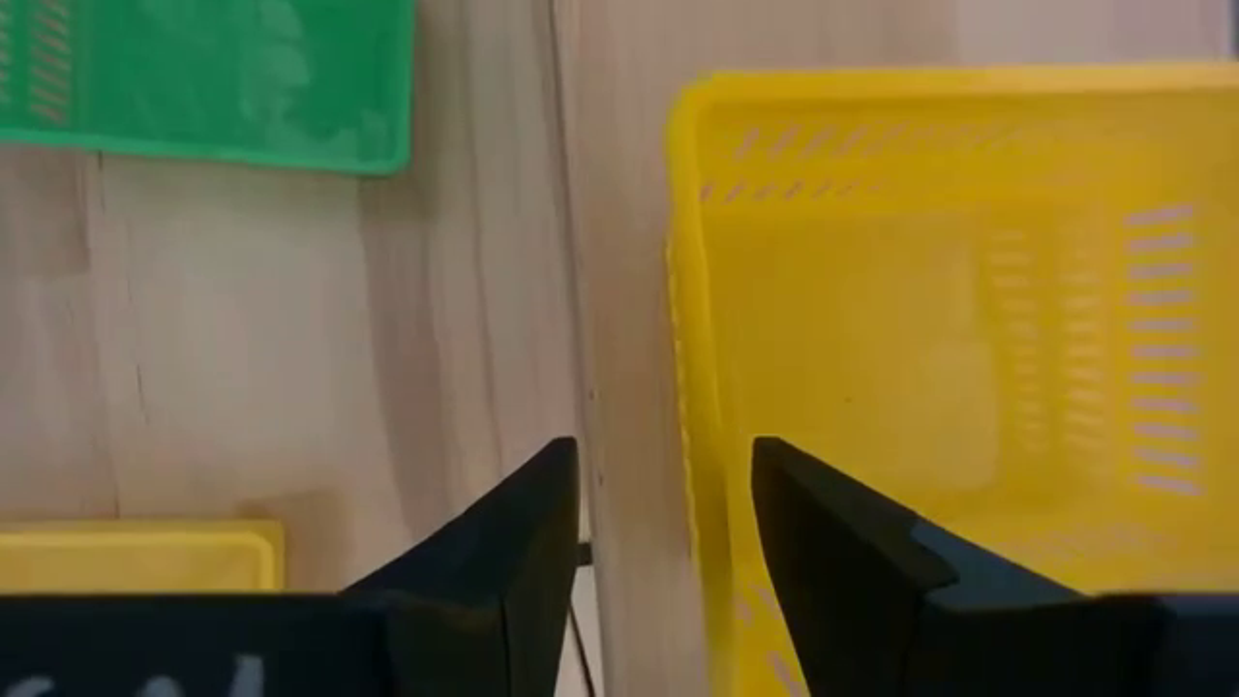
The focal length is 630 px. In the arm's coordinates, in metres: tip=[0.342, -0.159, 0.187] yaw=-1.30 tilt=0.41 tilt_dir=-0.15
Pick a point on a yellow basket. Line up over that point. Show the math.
Yellow basket: pixel (957, 235)
Spot straight below the gripper: (674, 459)
Offset right in the picture ≈ 0.093 m
Offset up in the picture ≈ 0.052 m
Picture right, in the arm's axes = (cos(yaw), sin(yaw)) = (cos(-1.30), sin(-1.30)) = (0.267, -0.964)
Picture up, in the arm's axes = (-sin(yaw), cos(yaw)) = (0.964, 0.267)
Move = offset right × picture right + offset up × picture up = 0.093 × (0.267, -0.964) + 0.052 × (0.964, 0.267) = (0.075, -0.076) m
New position = tip + move = (0.342, -0.159) + (0.075, -0.076) = (0.417, -0.235) m
Length of the move = √(0.075² + (-0.076)²) = 0.107 m
Lined up before the move (within 0.02 m)? 0.107 ≥ 0.02, so no
